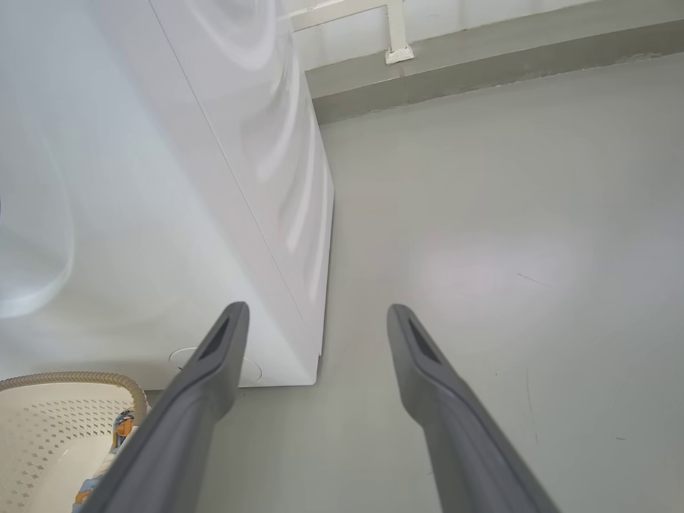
Measured from the camera, point (427, 74) is 87.8 cm away.
From the lens, point (602, 331) is about 42.2 cm away.
Point (288, 405) lies at a distance from point (276, 30) of about 44.7 cm.
In this image, the depth of point (583, 266) is roughly 48.6 cm.
The camera is separated from point (276, 30) by 40.4 cm.
The scene depth at point (426, 263) is 54.8 cm.
